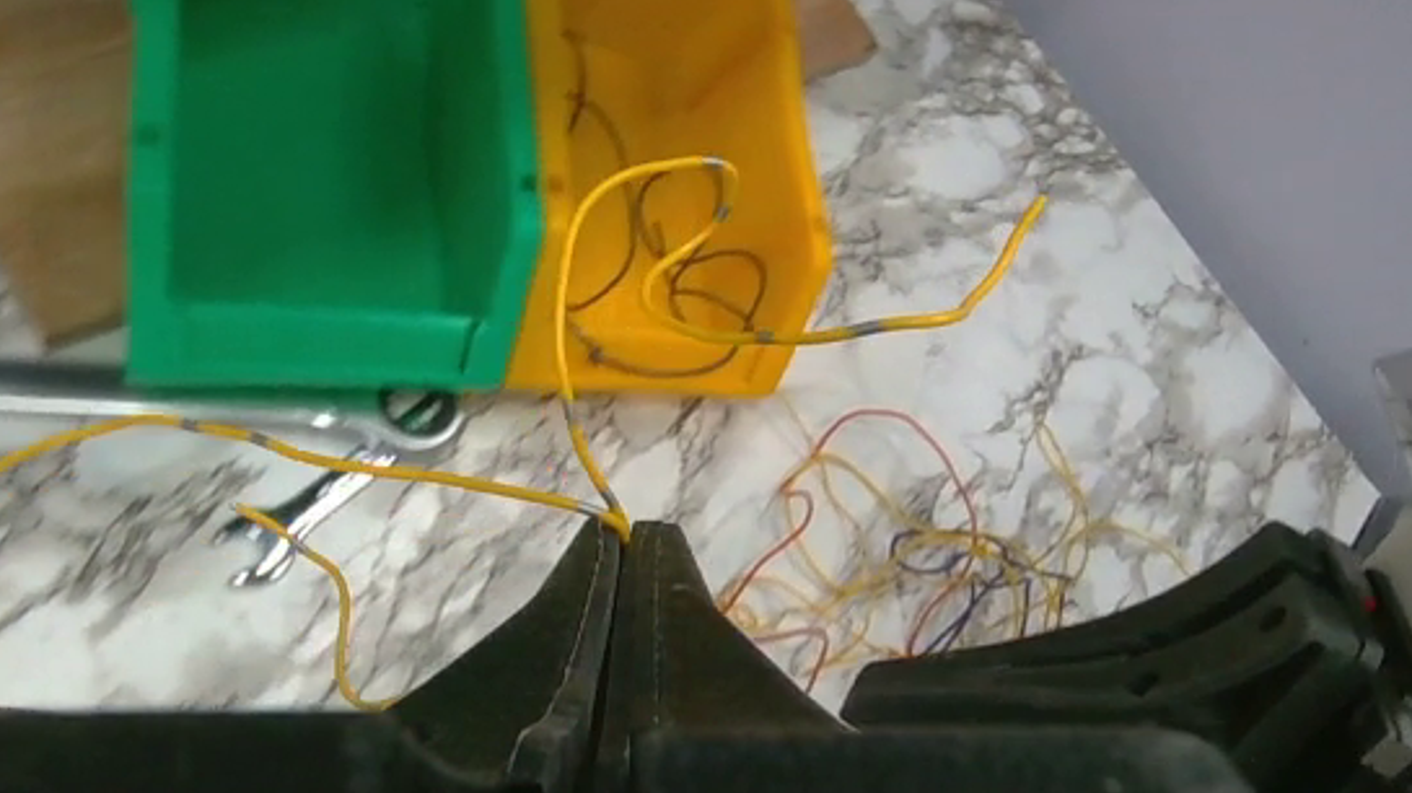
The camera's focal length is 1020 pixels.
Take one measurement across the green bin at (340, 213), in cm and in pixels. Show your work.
Actual size ≈ 11.9 cm
Edges: (134, 85), (528, 91)
Size in pixels = √((528 - 134)² + (91 - 85)²) = 394 px
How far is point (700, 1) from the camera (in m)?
0.429
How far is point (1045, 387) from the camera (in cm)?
54.4
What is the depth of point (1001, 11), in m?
0.652
